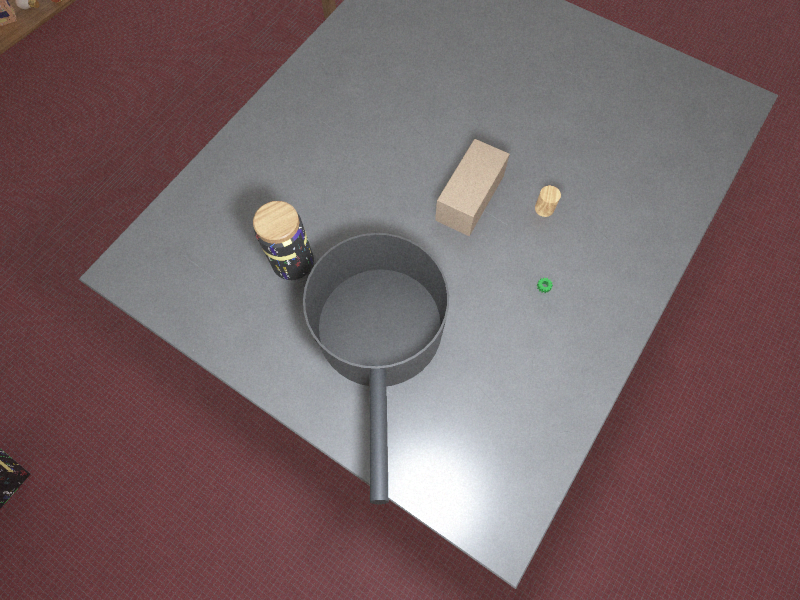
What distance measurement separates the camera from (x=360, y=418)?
2.748 ft

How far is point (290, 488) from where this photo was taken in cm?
151.3

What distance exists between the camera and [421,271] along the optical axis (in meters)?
0.87

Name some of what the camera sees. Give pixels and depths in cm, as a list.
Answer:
- cylinder [547,201]: 92.1 cm
- pot [377,322]: 88.9 cm

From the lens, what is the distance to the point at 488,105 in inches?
41.27

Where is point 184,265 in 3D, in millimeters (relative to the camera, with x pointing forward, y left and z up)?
(934, 350, 56)

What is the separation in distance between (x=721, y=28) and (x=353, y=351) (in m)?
2.04

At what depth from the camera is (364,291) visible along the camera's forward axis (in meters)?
0.91

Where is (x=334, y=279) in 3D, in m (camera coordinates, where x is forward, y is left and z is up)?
(0.886, 0.101, 0.032)

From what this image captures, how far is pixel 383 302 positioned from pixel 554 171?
1.251ft

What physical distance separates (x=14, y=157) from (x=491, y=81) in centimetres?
169.0

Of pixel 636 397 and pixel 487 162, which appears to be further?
pixel 636 397

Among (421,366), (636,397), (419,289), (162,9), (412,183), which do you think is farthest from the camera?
(162,9)

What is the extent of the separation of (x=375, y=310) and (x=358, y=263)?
0.255 ft

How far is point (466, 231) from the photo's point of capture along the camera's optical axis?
937 millimetres

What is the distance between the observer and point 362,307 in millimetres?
898

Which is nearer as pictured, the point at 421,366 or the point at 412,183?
the point at 421,366

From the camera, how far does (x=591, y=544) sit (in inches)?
57.20
